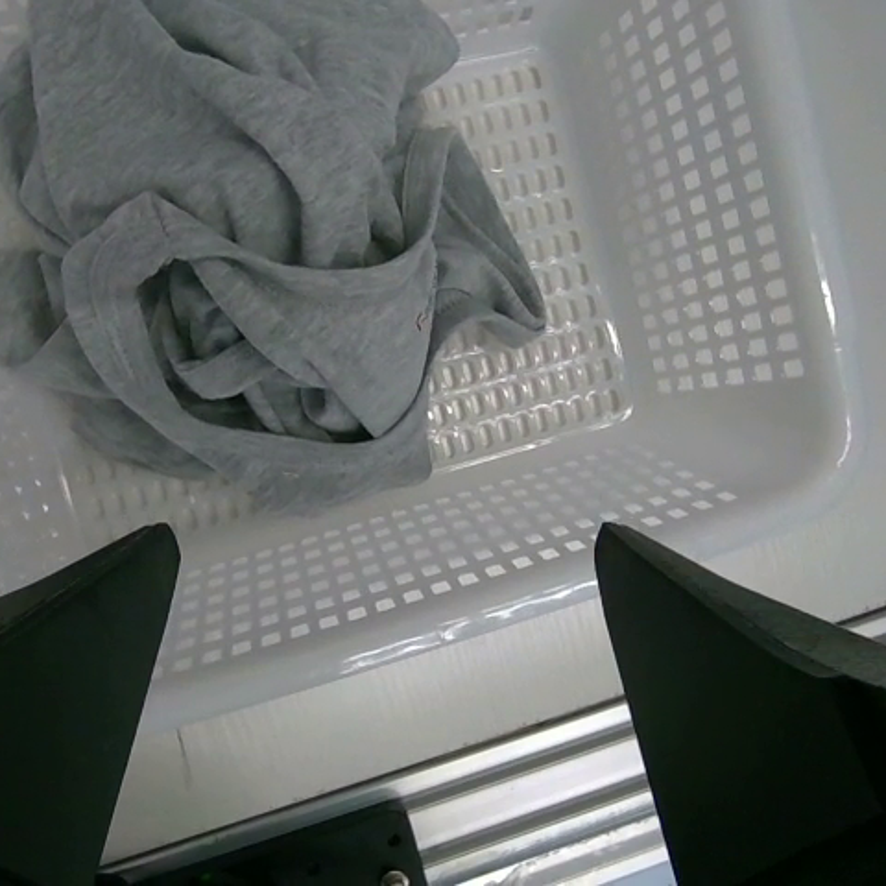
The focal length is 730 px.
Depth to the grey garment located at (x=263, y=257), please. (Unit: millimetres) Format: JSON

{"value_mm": 208}

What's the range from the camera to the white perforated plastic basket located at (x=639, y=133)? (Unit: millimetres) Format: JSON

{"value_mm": 309}

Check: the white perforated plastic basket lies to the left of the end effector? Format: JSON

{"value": false}

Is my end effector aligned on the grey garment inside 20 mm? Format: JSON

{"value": false}

